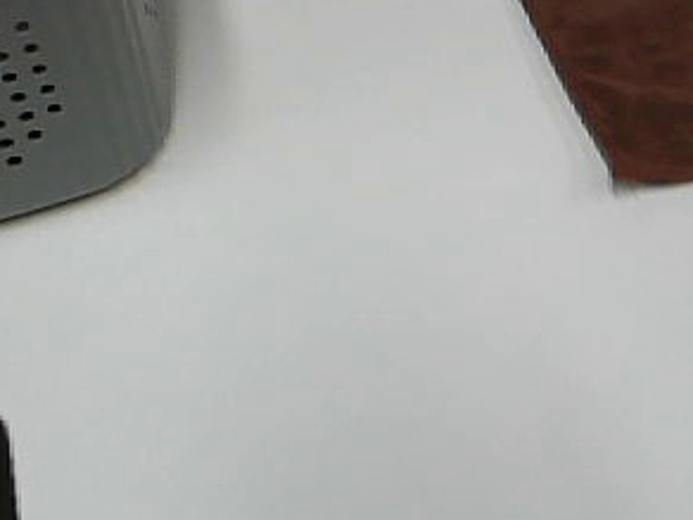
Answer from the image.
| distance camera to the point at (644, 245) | 17 inches |
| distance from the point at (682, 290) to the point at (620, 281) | 1 inch |
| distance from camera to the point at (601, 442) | 16 inches |
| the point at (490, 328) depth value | 17 inches |
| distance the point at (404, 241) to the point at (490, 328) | 2 inches |
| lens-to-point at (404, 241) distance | 18 inches |
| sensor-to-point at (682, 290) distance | 17 inches |
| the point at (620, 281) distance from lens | 17 inches |
